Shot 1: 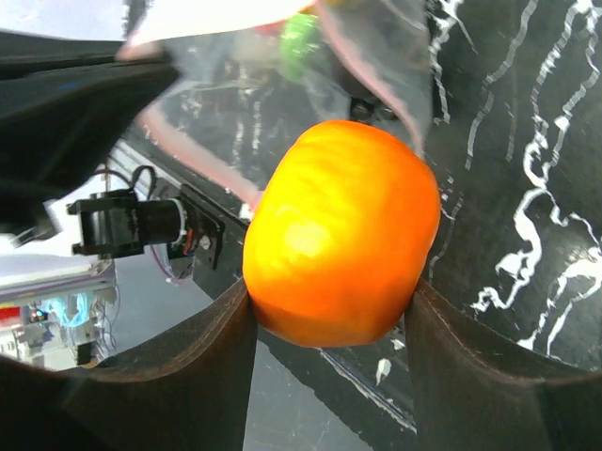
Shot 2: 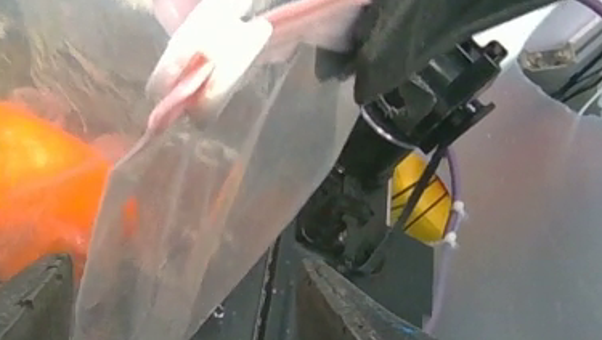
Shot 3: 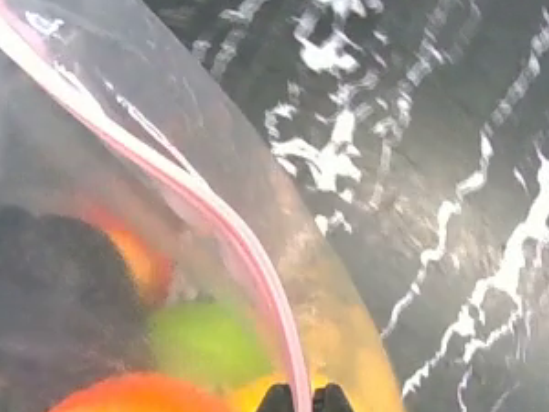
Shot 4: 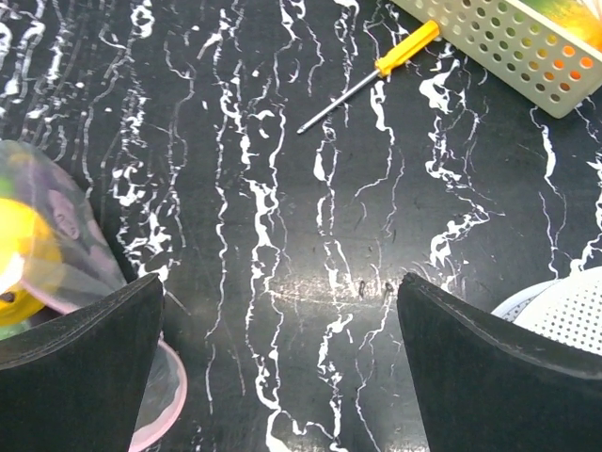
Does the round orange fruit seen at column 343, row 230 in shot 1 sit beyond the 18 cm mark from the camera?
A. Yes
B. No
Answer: B
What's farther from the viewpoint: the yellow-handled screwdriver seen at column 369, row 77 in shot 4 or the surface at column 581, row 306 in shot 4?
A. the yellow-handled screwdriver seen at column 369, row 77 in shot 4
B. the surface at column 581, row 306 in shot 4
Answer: A
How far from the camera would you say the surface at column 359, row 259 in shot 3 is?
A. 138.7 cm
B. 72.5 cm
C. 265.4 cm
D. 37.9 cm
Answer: D
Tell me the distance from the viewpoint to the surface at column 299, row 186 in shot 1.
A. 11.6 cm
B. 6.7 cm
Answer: A
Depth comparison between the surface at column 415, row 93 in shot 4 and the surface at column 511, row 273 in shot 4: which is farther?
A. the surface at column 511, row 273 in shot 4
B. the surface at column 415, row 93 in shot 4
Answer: B
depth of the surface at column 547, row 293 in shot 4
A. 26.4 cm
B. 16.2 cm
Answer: A
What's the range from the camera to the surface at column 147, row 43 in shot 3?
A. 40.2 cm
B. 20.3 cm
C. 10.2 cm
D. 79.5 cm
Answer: A
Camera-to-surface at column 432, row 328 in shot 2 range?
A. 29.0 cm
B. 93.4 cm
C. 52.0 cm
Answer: C
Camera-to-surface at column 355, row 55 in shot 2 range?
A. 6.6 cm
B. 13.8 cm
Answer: B
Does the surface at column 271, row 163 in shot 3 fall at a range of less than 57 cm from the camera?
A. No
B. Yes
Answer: B
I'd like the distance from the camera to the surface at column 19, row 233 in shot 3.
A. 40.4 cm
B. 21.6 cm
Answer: A
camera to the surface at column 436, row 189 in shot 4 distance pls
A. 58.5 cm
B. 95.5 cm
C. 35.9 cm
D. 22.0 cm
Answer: C
